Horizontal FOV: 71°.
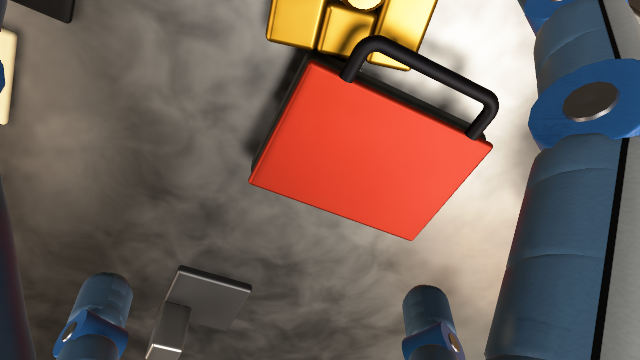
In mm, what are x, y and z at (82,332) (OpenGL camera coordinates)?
(-74, -47, -140)

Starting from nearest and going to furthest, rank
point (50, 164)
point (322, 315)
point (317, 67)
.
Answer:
point (317, 67)
point (50, 164)
point (322, 315)

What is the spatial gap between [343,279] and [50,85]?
1.190 feet

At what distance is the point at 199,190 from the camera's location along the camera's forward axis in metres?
0.451

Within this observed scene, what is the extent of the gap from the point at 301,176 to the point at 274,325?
0.278 metres

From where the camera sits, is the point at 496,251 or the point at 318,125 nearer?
the point at 318,125

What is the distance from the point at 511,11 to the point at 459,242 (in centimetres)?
25.7

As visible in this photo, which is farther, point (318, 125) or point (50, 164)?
point (50, 164)

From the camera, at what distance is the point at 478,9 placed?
352 mm

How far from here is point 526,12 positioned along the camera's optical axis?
89 mm

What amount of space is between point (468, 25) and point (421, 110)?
7.6cm

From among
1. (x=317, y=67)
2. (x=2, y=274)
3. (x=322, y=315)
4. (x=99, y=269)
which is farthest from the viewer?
(x=322, y=315)

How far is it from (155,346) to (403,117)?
0.360 metres

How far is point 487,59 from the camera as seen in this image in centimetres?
37.8

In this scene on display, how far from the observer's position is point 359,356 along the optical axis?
64.8cm

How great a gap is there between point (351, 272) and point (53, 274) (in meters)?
0.344

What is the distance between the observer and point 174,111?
1.299 ft

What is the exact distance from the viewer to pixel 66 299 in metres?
0.546

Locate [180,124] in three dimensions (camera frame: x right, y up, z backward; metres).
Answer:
(-0.125, 0.050, -0.404)

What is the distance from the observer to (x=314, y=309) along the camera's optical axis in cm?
57.7

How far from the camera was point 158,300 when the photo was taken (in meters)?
0.554

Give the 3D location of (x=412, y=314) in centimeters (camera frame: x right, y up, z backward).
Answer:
(3.4, -5.0, -16.8)

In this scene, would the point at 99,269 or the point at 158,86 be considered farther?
the point at 99,269
